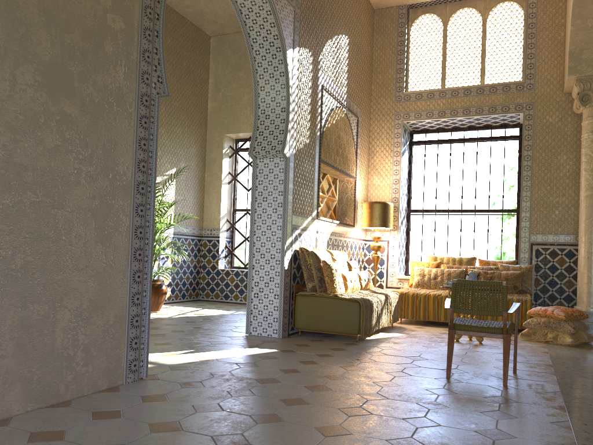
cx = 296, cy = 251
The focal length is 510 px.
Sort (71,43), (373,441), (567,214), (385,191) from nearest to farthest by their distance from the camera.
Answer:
(373,441) < (71,43) < (567,214) < (385,191)

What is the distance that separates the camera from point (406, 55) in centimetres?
1320

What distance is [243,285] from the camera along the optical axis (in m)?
14.8

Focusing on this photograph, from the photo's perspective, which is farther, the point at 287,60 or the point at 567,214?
the point at 567,214

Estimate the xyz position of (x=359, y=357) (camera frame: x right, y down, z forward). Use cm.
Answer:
(90, 152, 737)

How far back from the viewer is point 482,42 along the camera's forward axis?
1258 centimetres

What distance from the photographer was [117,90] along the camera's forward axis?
513cm

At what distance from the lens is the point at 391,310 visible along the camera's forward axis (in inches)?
410

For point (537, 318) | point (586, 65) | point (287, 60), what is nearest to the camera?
point (287, 60)

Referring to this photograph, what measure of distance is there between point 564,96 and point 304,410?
1042 centimetres

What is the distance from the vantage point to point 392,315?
10.5 metres

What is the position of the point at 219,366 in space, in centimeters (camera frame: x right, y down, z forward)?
(-96, 143, 638)

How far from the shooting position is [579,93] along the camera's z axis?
10551mm

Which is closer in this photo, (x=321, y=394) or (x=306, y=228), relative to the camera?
(x=321, y=394)

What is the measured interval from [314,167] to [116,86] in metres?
5.28

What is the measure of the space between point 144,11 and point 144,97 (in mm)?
899

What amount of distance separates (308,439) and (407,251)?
1047 centimetres

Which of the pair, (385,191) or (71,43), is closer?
(71,43)

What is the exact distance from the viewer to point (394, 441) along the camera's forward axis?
3.96 metres

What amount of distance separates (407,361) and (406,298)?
4.51 metres

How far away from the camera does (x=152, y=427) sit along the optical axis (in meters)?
4.05

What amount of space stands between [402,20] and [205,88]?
5.96m

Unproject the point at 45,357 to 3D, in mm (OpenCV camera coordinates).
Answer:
(-2175, 918, 4443)
